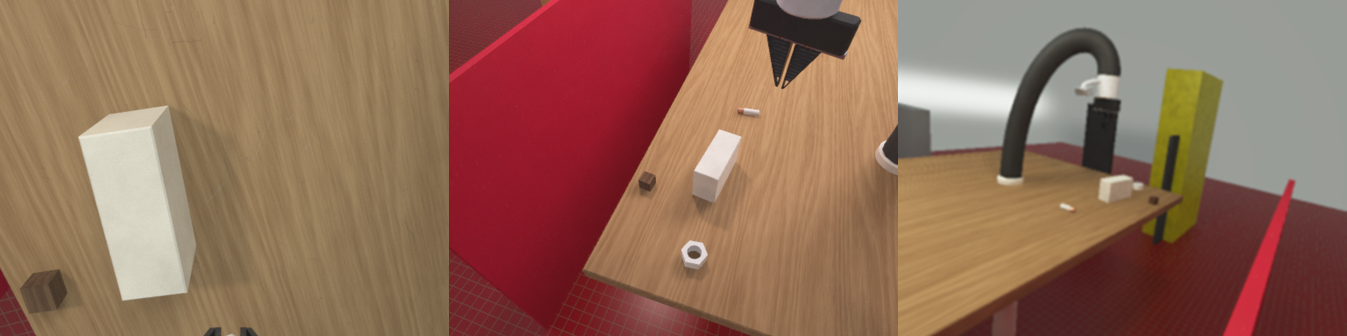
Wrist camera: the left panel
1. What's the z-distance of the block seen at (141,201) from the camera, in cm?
29.3 centimeters
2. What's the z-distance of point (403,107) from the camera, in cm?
34.2 centimeters
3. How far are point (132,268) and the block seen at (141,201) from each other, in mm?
50 millimeters
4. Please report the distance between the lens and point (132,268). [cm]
30.9 centimeters
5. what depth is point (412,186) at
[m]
0.362 meters
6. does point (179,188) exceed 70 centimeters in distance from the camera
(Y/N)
N
